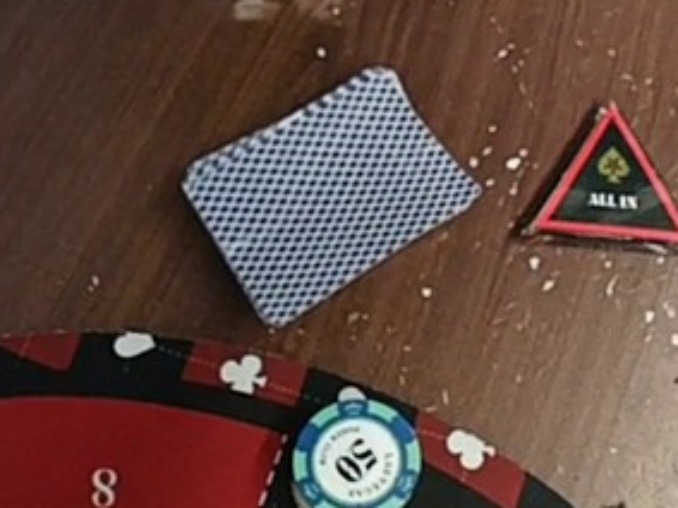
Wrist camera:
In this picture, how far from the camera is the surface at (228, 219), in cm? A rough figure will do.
Looks like 28 centimetres.
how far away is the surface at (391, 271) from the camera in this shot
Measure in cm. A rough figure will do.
About 29 centimetres from the camera.
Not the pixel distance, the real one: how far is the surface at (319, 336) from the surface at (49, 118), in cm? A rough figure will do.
Somewhere around 15 centimetres.
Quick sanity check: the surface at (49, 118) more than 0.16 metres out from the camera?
yes
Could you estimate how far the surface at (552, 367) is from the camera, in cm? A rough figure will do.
I'd estimate 28 centimetres.
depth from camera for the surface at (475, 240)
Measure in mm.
I'd estimate 297 millimetres.
